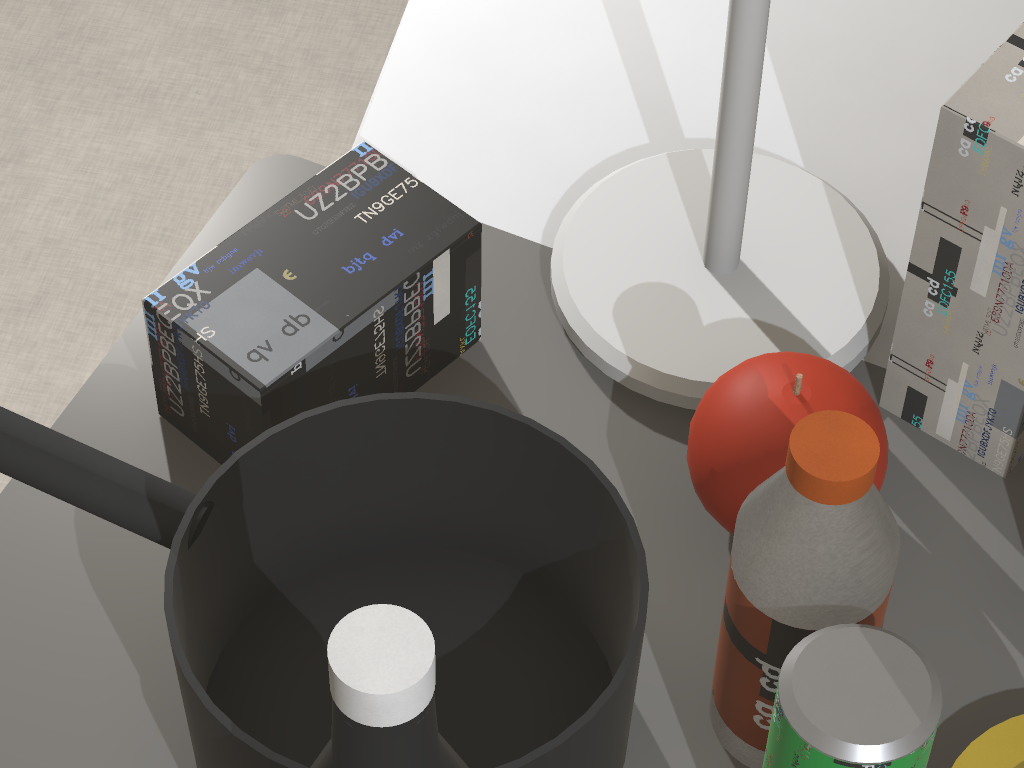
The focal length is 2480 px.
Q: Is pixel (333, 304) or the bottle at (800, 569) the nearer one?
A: The bottle at (800, 569).
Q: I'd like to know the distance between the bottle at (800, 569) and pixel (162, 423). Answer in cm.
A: 31.6 cm.
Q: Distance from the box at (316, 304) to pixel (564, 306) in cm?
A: 12.8 cm.
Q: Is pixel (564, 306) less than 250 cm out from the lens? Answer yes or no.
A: Yes.
